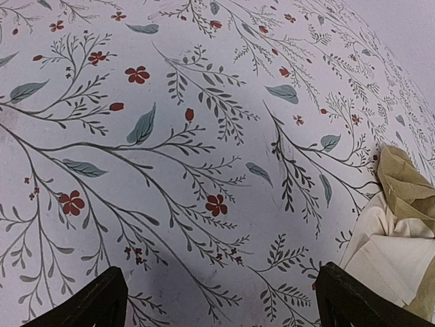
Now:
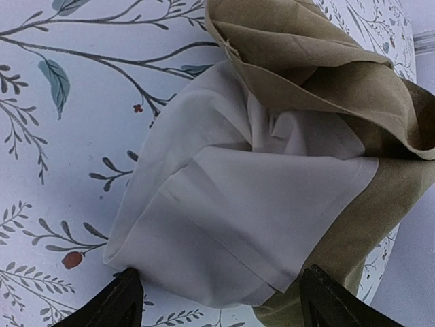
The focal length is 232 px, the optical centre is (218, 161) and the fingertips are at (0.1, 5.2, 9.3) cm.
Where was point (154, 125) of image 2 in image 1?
[358, 220]
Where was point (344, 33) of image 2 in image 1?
[424, 178]
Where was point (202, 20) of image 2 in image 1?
[371, 169]
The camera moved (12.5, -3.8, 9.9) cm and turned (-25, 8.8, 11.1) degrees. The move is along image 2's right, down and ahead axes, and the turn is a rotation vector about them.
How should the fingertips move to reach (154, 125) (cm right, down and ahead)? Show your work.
Same point in image 1: (358, 220)
Lens distortion: too large to triangulate
Estimated depth ≈ 9.8 cm
Right of the camera = (x - centre x) * depth / focal length = (154 - 218) * 9.8 / 232 = -2.7 cm
Down from the camera = (y - centre y) * depth / focal length = (125 - 161) * 9.8 / 232 = -1.5 cm
From the fingertips = (right, down, depth) - fingertips = (-2.7, -1.5, 9.8) - (0.1, 5.2, 9.3) = (-2.8, -6.7, 0.5) cm
Between the fingers? no
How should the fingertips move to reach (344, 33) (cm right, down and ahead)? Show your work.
Same point in image 1: (424, 178)
Lens distortion: too large to triangulate
Estimated depth ≈ 11.0 cm
Right of the camera ≈ 7.5 cm
Down from the camera ≈ -7.7 cm
From the fingertips = (right, down, depth) - fingertips = (7.5, -7.7, 11.0) - (0.1, 5.2, 9.3) = (7.4, -12.9, 1.7) cm
Between the fingers? no
